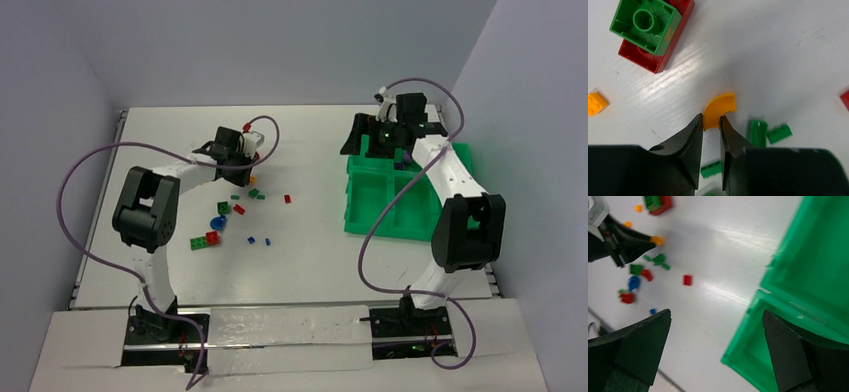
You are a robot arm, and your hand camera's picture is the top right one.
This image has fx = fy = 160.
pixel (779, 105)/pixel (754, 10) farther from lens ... pixel (779, 105)
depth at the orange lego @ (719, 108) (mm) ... 143
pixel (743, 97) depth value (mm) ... 154
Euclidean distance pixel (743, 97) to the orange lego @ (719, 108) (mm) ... 28
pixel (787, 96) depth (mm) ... 155
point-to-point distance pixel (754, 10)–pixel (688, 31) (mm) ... 59
